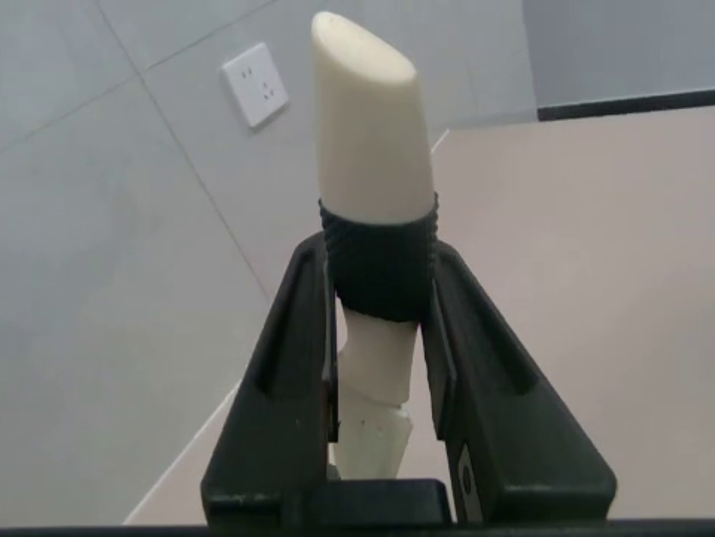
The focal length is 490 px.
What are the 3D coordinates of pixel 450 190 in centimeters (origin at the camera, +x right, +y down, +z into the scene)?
(16.4, -13.9, 87.2)

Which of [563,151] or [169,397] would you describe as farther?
[563,151]

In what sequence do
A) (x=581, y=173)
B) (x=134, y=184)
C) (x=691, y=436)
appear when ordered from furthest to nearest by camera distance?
(x=581, y=173) → (x=134, y=184) → (x=691, y=436)

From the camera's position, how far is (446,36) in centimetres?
102.8

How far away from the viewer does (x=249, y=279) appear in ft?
2.156

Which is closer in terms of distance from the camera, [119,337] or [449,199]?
[119,337]

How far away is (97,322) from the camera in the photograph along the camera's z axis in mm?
495

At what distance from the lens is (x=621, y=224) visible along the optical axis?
25.71 inches

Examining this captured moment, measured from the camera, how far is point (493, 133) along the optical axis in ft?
3.243

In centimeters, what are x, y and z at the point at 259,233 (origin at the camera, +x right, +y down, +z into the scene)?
(-13.6, -4.8, 66.3)

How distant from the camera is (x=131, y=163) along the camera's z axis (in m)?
0.510

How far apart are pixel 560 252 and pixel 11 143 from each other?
2.060 ft

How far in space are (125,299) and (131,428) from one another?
0.151 metres

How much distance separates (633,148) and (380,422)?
0.824 m

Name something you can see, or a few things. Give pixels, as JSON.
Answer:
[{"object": "white knife", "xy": [371, 121]}]

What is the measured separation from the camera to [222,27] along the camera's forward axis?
0.578m

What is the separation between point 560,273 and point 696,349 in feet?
0.571

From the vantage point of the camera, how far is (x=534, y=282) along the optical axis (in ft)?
2.021
